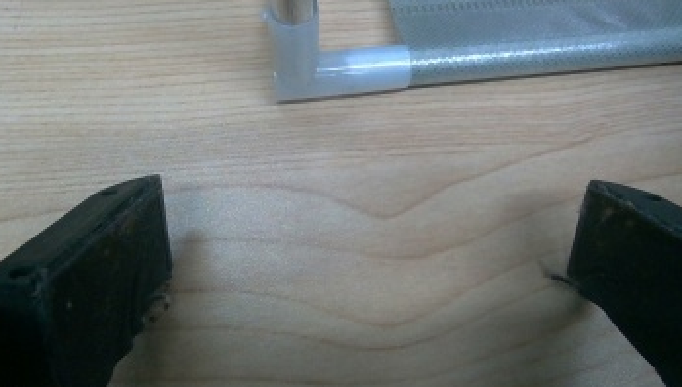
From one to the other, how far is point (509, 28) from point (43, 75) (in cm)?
13.4

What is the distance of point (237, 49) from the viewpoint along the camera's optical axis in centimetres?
12.1

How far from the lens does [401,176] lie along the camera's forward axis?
0.351ft

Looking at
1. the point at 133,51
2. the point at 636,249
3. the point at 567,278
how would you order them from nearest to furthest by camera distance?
1. the point at 636,249
2. the point at 567,278
3. the point at 133,51

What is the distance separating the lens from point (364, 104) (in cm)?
11.5

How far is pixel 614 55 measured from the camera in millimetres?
117

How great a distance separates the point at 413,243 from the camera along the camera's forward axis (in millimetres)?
100

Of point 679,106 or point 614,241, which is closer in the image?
point 614,241

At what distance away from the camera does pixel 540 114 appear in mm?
115

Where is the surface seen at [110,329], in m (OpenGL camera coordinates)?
(-0.037, -0.022, -0.067)

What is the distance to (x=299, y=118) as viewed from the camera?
0.113 meters

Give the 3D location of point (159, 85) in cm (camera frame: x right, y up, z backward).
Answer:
(-5.1, 3.0, -11.6)

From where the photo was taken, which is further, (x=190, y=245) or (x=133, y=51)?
(x=133, y=51)

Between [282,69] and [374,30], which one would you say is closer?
[282,69]

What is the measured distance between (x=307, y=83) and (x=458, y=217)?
5.0 cm

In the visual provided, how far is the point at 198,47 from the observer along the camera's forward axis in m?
0.121

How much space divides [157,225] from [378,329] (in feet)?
0.165

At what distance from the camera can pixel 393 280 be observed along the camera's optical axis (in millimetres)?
97

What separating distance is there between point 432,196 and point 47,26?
124 millimetres

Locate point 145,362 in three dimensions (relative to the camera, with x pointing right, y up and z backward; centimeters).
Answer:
(-4.1, -3.5, -8.8)

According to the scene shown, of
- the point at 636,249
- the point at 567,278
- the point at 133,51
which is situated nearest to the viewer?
the point at 636,249

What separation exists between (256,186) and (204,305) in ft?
0.100
